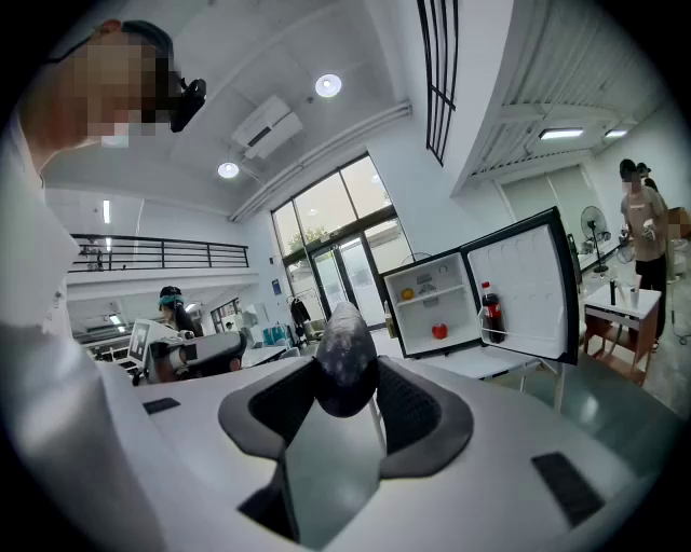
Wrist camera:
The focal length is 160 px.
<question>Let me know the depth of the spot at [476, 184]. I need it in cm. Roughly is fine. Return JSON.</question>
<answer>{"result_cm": 260}</answer>
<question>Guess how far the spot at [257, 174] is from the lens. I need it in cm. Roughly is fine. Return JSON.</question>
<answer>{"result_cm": 395}</answer>
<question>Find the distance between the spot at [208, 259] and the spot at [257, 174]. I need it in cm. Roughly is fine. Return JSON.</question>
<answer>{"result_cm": 279}</answer>
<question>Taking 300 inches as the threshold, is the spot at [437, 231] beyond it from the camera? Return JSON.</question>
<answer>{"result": false}</answer>
